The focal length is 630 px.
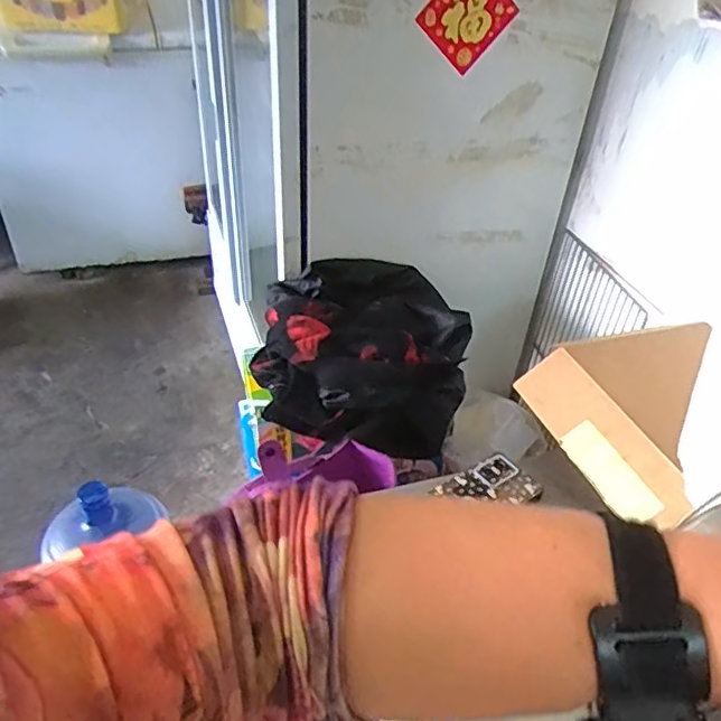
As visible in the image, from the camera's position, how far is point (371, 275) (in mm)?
1170

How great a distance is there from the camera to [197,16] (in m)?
1.872

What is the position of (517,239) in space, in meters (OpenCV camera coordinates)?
(0.312, -0.241, 1.257)

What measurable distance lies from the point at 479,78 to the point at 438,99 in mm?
74

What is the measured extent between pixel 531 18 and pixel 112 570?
1.044 m

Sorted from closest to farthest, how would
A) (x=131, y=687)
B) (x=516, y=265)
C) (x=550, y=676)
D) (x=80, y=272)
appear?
(x=131, y=687), (x=550, y=676), (x=516, y=265), (x=80, y=272)

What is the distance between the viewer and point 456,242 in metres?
1.230

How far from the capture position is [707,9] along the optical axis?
27.89 inches

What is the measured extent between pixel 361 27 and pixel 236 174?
0.902 m

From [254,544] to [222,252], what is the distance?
7.145 feet

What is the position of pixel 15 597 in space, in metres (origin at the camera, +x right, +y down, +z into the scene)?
(-0.111, 0.076, 0.203)

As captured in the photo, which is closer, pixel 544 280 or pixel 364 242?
pixel 364 242

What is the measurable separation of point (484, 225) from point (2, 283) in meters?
1.916

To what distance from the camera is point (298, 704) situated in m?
0.225

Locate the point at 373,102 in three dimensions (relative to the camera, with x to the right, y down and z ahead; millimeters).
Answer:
(20, -406, 995)

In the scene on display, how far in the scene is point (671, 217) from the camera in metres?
1.043

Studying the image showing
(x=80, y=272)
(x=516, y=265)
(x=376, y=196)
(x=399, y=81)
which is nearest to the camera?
(x=399, y=81)

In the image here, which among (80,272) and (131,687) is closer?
(131,687)

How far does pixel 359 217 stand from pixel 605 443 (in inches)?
22.97

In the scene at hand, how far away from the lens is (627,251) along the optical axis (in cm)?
111.6

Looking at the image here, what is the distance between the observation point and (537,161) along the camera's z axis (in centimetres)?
116.2

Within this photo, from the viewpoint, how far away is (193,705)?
20.1 cm

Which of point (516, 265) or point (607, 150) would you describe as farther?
point (516, 265)
